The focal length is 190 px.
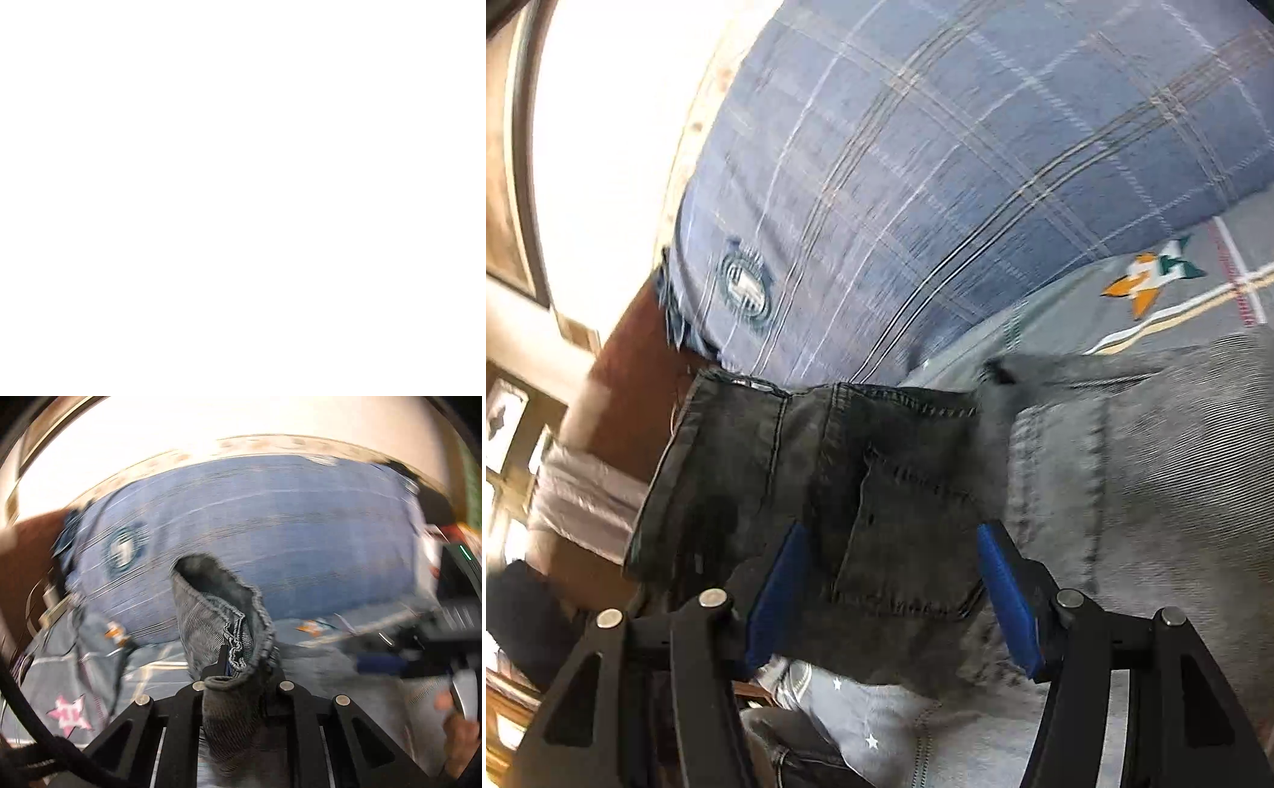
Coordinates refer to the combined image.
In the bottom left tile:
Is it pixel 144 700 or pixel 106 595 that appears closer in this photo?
pixel 144 700

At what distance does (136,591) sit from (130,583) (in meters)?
0.03

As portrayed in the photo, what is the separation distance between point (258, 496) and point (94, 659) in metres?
0.55

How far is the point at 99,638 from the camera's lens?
1.236 feet

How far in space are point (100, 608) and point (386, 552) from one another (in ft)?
2.68

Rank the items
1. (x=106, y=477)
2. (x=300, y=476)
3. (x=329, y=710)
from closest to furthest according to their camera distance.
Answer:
(x=329, y=710)
(x=300, y=476)
(x=106, y=477)

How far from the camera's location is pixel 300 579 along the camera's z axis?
0.41 m

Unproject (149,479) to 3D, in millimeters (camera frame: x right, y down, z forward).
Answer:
(-236, -320, 359)

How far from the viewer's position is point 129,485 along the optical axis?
14.17 inches

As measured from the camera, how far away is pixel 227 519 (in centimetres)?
38.2

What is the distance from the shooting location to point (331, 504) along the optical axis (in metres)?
0.38

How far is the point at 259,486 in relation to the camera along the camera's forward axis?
1.217 feet

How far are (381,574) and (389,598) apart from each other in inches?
3.48

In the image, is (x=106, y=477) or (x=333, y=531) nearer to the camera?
(x=333, y=531)

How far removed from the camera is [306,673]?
277 millimetres

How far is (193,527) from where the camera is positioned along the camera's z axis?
38.2 cm

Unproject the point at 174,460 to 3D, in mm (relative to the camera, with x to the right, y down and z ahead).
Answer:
(-241, -521, 499)
